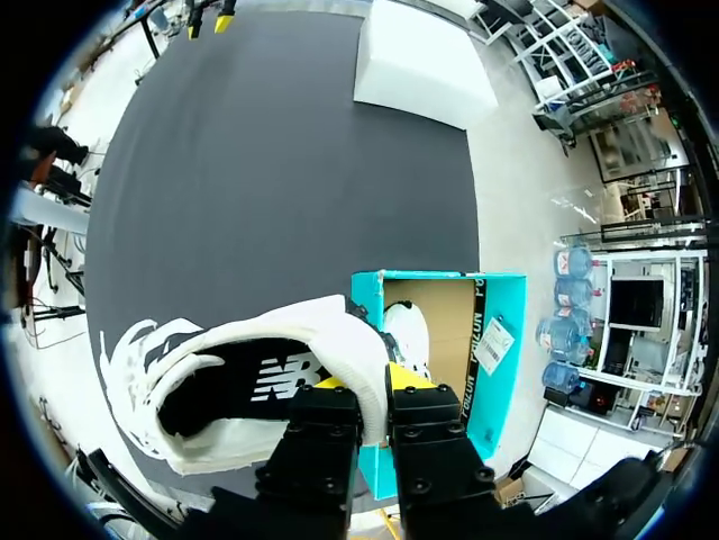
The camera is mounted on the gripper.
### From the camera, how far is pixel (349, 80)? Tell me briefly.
The camera sees pixel (349, 80) at a depth of 418 mm.

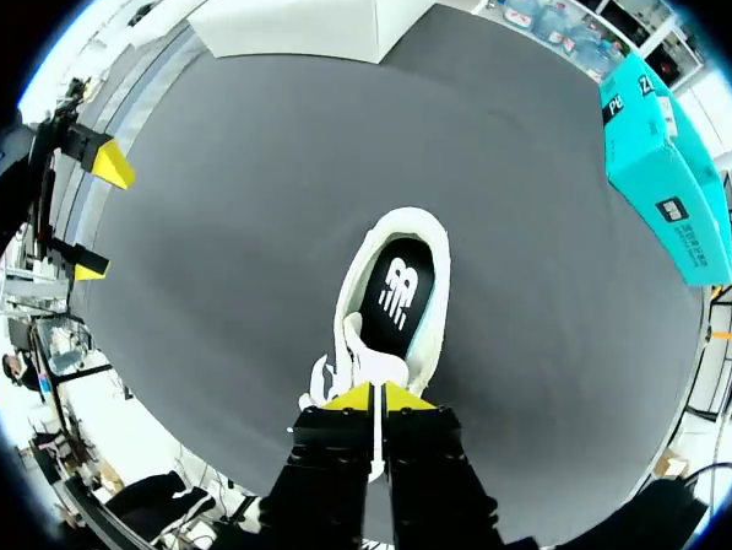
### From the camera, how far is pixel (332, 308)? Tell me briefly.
The camera sees pixel (332, 308) at a depth of 271 mm.

